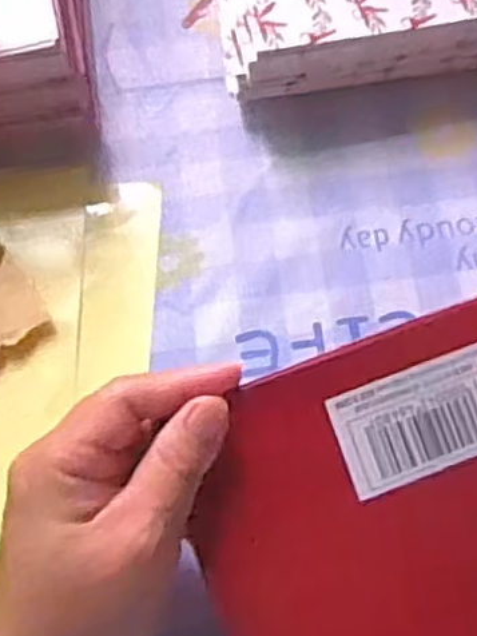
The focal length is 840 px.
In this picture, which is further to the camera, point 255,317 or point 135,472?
point 255,317

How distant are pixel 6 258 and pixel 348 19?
20.7 cm

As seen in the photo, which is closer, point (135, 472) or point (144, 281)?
point (135, 472)

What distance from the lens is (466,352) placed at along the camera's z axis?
324 millimetres

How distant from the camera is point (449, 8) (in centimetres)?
41.2

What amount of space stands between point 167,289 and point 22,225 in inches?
3.25

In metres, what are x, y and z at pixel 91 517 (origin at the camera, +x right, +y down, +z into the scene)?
(-0.049, 0.067, 0.300)

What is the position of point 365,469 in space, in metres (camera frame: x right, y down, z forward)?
(0.049, 0.057, 0.320)

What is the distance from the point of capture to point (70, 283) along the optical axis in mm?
418

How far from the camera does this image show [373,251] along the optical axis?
0.413m

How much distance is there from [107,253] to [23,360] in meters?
0.065

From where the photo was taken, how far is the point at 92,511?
0.301 m

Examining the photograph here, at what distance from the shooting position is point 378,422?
32.2 cm

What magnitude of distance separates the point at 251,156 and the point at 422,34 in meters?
0.109

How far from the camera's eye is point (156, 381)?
315 millimetres

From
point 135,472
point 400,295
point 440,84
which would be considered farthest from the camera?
point 440,84

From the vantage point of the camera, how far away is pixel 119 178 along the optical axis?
442 millimetres

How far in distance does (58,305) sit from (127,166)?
0.083 m

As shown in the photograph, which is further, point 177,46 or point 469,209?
point 177,46

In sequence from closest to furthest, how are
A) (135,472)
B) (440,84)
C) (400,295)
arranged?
(135,472) → (400,295) → (440,84)

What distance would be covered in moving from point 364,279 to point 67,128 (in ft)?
0.573

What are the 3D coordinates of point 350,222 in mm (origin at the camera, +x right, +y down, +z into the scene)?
(57, -49, 420)

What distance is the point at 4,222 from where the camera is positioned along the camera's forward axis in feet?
1.423
